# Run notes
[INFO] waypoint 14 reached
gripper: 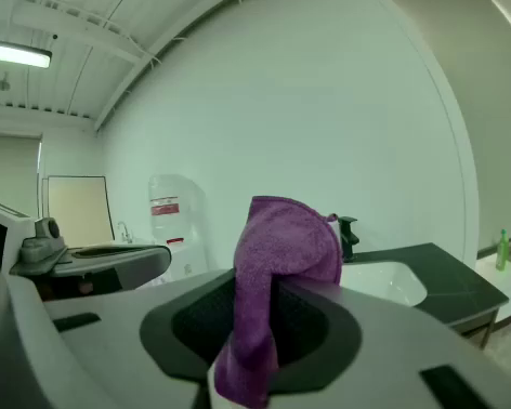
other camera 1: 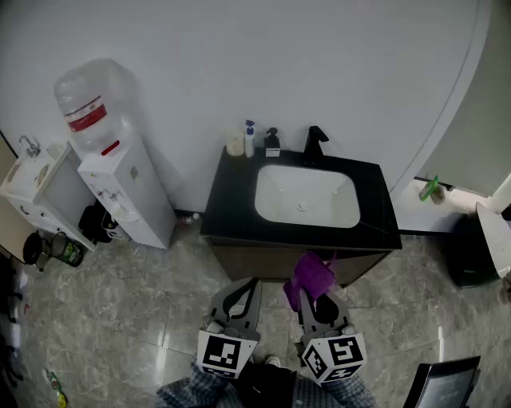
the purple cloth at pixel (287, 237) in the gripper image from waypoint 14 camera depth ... 3.8 inches
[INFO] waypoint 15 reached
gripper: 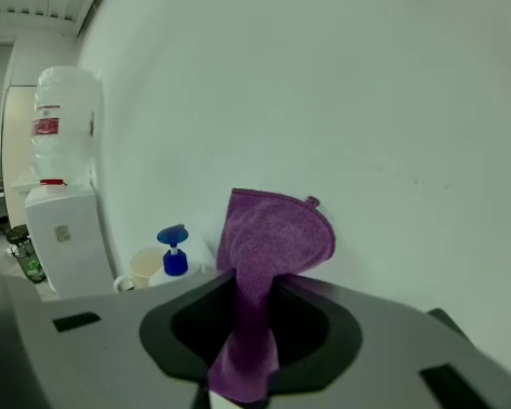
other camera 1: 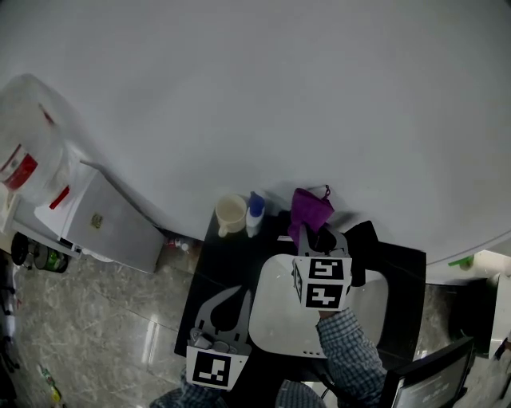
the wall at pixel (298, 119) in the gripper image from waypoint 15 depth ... 5.4 inches
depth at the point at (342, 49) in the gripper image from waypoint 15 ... 3.9 inches
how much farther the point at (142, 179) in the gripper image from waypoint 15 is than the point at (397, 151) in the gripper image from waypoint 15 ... 7.3 inches
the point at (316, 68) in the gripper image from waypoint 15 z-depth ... 4.6 inches
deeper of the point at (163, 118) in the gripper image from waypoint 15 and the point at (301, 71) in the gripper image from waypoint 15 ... the point at (163, 118) in the gripper image from waypoint 15
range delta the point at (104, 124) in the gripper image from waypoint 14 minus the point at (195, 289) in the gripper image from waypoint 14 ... 81.8 inches
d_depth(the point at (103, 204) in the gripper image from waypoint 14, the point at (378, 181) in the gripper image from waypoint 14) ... 57.5 inches
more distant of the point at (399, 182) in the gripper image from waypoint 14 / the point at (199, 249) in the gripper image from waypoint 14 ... the point at (199, 249) in the gripper image from waypoint 14
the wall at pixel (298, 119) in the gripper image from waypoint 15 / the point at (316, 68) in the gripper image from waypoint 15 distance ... 2.1 inches
